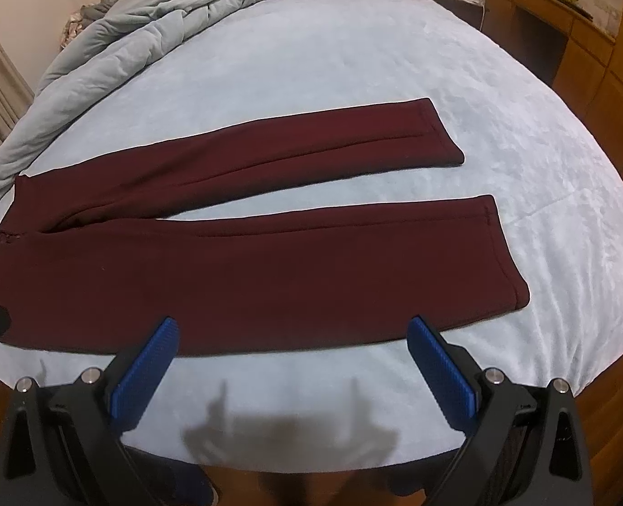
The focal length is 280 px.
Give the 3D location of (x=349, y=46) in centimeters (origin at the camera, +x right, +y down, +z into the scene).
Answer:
(10.0, -48.7, 52.7)

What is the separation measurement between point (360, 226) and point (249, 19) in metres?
0.917

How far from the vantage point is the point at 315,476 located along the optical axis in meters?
0.187

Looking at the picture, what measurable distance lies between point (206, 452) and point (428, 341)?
23.0 cm

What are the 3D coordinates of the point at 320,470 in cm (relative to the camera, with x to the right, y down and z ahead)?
(1.1, 19.1, 19.0)

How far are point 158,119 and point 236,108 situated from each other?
167mm

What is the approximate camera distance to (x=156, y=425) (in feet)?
0.679

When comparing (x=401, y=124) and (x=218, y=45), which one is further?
(x=218, y=45)

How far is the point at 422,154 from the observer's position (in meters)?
0.332

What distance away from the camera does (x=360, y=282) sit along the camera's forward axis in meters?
0.263

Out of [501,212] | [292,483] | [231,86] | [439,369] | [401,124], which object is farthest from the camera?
[231,86]

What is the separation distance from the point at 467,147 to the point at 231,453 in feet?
1.539

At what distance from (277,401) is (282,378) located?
0.075 feet

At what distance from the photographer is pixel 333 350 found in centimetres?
24.2

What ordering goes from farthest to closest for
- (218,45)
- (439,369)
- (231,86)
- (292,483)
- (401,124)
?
(218,45)
(231,86)
(401,124)
(292,483)
(439,369)

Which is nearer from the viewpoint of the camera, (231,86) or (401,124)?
(401,124)

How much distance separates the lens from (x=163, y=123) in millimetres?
429

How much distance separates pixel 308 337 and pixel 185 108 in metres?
0.473

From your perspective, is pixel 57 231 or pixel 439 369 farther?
pixel 57 231

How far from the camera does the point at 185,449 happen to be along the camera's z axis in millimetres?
197

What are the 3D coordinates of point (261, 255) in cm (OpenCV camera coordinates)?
(-5.0, 0.3, 28.0)

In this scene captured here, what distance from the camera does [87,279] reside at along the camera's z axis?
26.6 cm

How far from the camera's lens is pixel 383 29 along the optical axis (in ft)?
1.904
